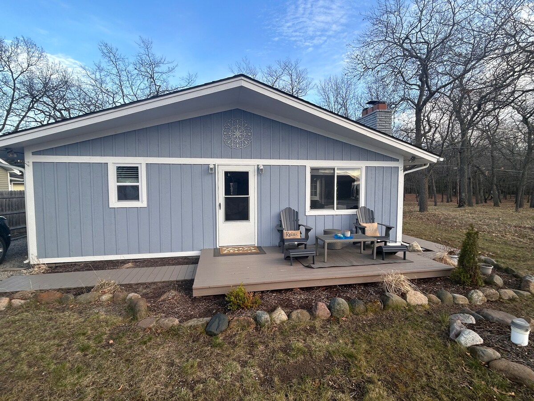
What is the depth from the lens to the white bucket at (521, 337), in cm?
257.2
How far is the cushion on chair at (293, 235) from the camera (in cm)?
556.2
